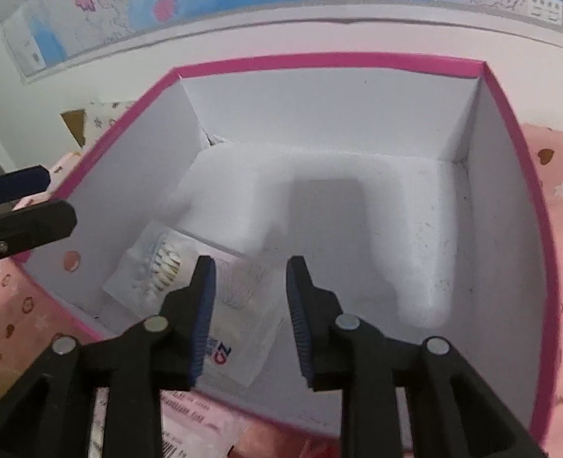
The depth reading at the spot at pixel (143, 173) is 0.261 meters.
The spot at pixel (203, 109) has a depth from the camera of 0.303 meters.
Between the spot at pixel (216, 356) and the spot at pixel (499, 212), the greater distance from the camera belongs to the spot at pixel (216, 356).
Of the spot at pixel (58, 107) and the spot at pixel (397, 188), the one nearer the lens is the spot at pixel (397, 188).
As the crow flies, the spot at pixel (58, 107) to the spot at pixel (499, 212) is 0.722 meters.
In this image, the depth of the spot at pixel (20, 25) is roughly 0.319 meters.
